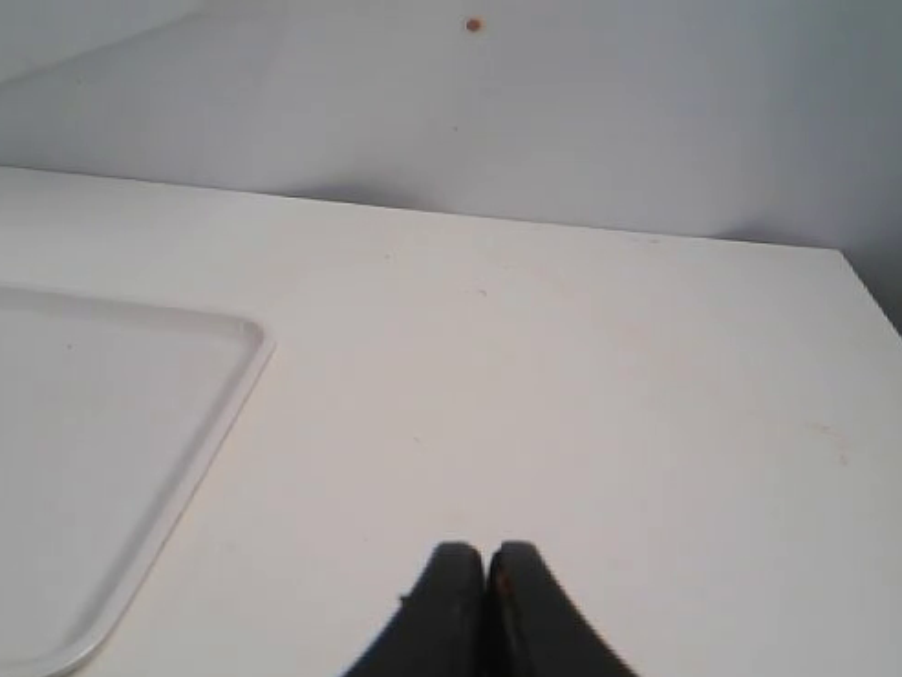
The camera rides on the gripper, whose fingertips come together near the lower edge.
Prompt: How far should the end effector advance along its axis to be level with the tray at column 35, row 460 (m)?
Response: 0.276 metres

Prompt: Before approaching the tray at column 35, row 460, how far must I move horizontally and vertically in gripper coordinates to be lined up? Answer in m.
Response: left: 0.194 metres, down: 0.094 metres

